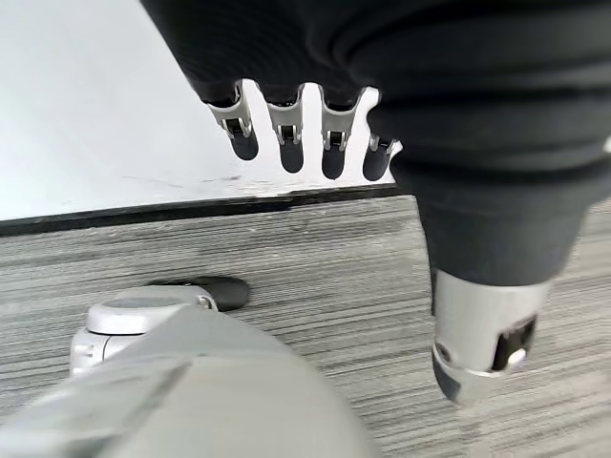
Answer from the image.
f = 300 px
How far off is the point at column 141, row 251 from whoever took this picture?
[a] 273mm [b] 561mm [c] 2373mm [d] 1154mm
b
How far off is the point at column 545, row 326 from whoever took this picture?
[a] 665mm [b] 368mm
a
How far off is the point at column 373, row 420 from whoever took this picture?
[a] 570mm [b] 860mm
a
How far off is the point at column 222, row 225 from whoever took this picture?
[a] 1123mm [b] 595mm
b
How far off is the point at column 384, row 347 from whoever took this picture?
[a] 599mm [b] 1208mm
a
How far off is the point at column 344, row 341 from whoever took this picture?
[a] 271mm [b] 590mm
b
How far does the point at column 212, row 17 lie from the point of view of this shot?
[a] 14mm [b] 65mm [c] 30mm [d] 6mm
b
